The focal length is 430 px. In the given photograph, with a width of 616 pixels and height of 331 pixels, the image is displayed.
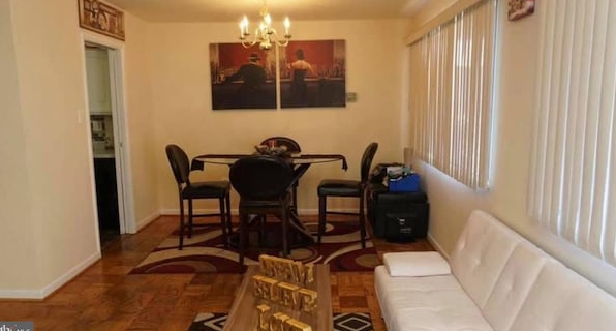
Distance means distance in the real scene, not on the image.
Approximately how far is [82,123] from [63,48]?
607mm

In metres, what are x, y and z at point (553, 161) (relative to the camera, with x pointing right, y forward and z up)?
(1.10, 1.92, 0.02)

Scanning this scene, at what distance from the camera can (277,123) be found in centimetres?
512

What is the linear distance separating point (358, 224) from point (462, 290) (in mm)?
2504

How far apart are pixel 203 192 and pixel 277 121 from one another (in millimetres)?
1540

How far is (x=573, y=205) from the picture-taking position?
70.0 inches

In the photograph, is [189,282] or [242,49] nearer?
[189,282]

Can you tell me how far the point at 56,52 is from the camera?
317 cm

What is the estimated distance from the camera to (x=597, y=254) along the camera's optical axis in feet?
5.35

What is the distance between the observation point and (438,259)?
8.26ft

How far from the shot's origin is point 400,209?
4.08 m

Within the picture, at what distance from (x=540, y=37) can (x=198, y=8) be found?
3.25 m

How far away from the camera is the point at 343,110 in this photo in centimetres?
509

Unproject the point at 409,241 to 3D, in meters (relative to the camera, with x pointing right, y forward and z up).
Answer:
(0.98, 4.10, -0.73)

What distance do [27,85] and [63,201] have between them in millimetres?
899

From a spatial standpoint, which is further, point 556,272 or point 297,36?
point 297,36

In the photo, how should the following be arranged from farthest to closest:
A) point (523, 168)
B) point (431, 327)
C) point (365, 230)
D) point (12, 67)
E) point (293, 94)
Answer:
point (293, 94), point (365, 230), point (12, 67), point (523, 168), point (431, 327)

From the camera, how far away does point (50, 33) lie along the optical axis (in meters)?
3.10

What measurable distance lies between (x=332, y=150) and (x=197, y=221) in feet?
5.91

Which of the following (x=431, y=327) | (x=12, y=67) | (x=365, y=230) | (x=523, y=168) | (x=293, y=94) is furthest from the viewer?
(x=293, y=94)

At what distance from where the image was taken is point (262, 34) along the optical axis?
3584 millimetres

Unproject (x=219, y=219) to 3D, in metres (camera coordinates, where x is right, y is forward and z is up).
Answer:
(-1.05, 5.08, -0.65)

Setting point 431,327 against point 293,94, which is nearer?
point 431,327
